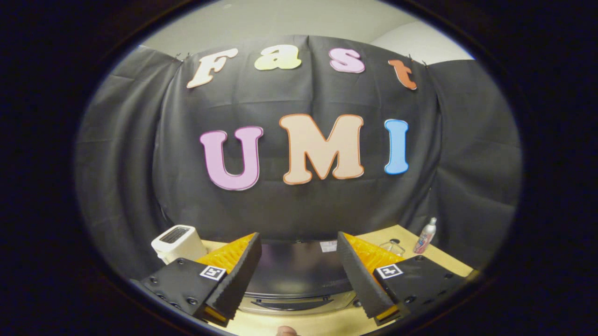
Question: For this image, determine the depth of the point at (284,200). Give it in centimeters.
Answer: roughly 65.7 cm

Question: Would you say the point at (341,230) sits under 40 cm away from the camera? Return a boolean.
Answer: false

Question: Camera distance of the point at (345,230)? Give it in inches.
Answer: roughly 28.3 in

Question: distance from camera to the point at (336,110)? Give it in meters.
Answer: roughly 0.599 m

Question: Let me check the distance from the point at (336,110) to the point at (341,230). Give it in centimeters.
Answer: roughly 66.1 cm

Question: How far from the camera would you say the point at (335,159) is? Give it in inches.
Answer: roughly 25.2 in

